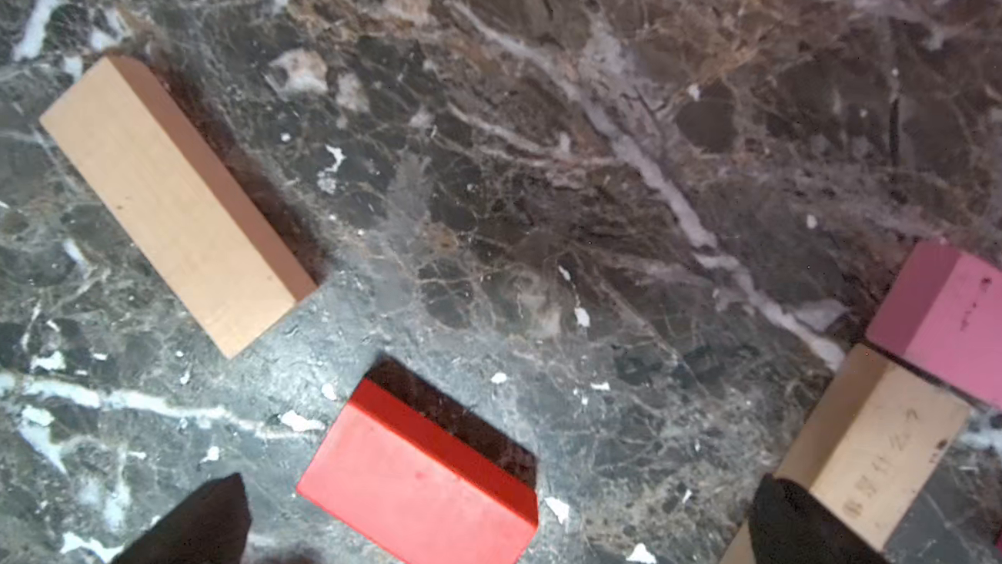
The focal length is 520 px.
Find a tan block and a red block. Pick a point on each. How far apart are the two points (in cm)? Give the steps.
Tan block: pixel (201, 231), depth ~ 13.3 cm
Red block: pixel (390, 475), depth ~ 13.8 cm
Offset across the image ~ 7.7 cm
Depth offset = 13.8 - 13.3 = 0.5 cm
Distance = sqrt(offset across the image**2 + depth offset**2) = sqrt(7.7**2 + 0.5**2) = 7.7 cm
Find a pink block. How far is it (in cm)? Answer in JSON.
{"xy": [965, 321], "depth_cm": 12.8}
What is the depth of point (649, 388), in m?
0.148
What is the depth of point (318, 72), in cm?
14.2
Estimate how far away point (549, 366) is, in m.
0.149
